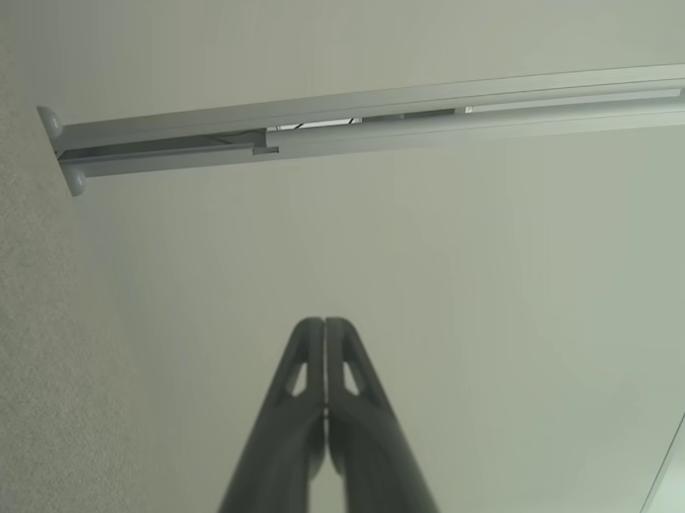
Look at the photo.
Quick one: the spot at pixel (x=549, y=194) or the spot at pixel (x=503, y=111), which is farther out from the camera?
Answer:
spot at pixel (x=549, y=194)
What's the depth to the spot at pixel (x=57, y=194)? Give it in inches.
Answer:
12.1
From this vantage point, how far off is the spot at pixel (x=614, y=430)? Give it in inches.
Answer:
36.5
